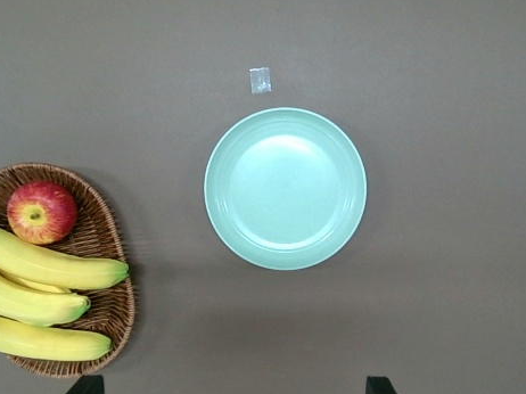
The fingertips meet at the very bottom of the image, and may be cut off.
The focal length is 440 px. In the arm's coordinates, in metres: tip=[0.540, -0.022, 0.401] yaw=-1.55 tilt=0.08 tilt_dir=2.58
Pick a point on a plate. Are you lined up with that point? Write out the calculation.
Plate: pixel (285, 174)
Going straight down, the gripper lands at: (269, 220)
Offset right in the picture ~ 0.020 m
Offset up in the picture ~ 0.057 m
Picture right, in the arm's axes = (cos(yaw), sin(yaw)) = (cos(-1.55), sin(-1.55)) = (0.021, -1.000)
Picture up, in the arm's axes = (-sin(yaw), cos(yaw)) = (1.000, 0.021)
Move = offset right * picture right + offset up * picture up = 0.020 * (0.021, -1.000) + 0.057 * (1.000, 0.021) = (0.057, -0.019) m
Goal = tip + move = (0.540, -0.022) + (0.057, -0.019) = (0.597, -0.041) m
Distance to move = sqrt(0.057**2 + (-0.019)**2) = 0.060 m
Lined up (within 0.02 m)? 0.060 >= 0.02, so no
